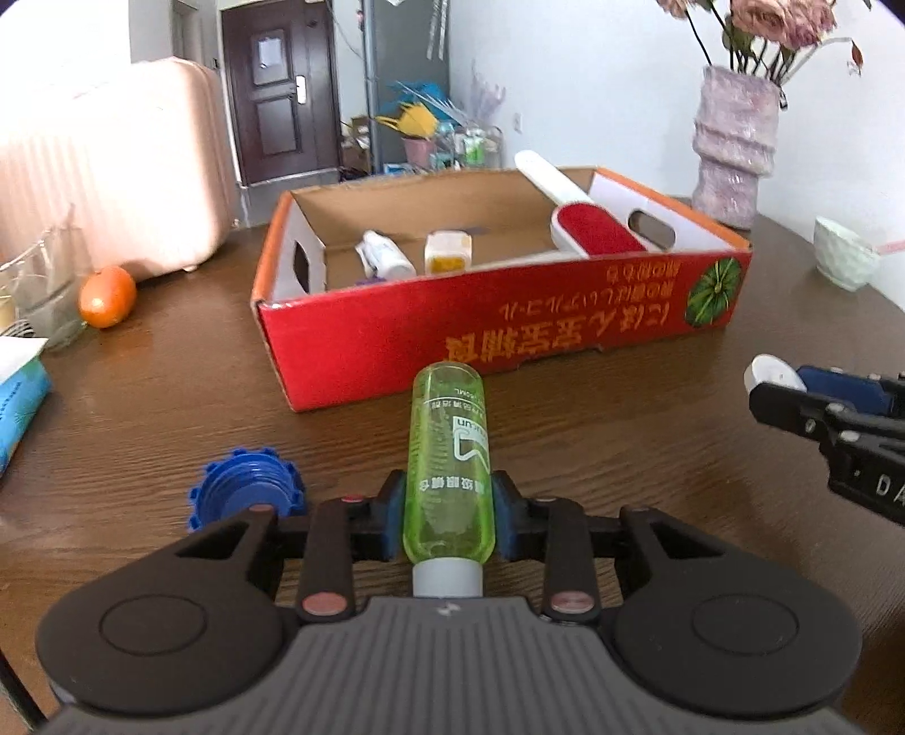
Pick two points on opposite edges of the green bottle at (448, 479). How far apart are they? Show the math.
Actual size ~ 2.8 cm
Edges: (407, 479), (490, 479)
Apparent size = 490 - 407 = 83 px
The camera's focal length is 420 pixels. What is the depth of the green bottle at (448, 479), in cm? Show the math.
Distance from the camera = focal length * actual size / apparent size = 420 * 2.8 / 83 = 14.2 cm
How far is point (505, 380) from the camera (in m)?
0.24
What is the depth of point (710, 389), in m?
0.23
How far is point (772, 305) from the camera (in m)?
0.32
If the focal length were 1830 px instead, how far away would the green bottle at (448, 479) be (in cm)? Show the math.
Distance from the camera = focal length * actual size / apparent size = 1830 * 2.8 / 83 = 61.7 cm
